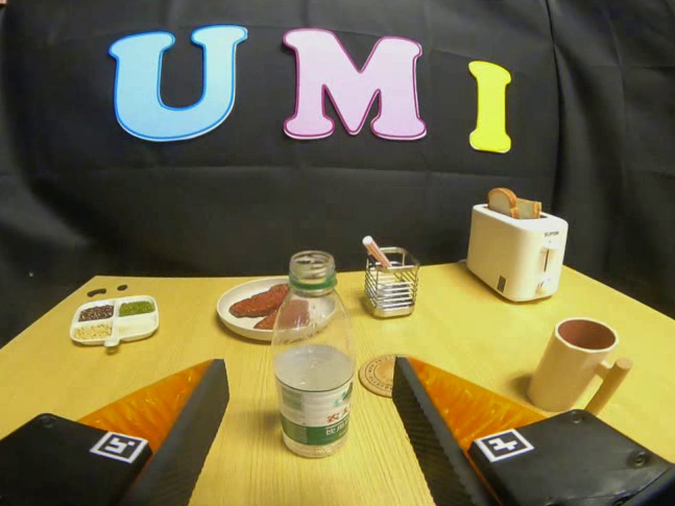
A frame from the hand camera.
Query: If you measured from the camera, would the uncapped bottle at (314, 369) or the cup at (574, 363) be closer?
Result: uncapped bottle
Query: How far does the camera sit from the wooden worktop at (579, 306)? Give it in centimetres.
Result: 50.9
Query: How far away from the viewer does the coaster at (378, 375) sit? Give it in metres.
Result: 0.389
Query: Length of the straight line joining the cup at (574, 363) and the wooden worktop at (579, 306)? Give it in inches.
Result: 13.5
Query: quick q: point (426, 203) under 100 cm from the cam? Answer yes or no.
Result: Yes
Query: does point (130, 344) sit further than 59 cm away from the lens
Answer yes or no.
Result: No
